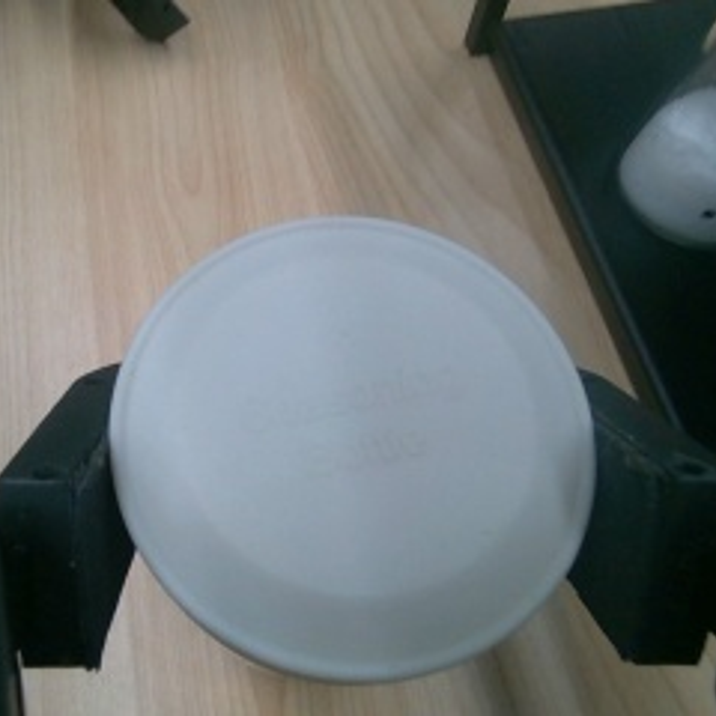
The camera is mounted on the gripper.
2 cm wide hole, the round lid located at (353, 425) pass or not
Answer: no
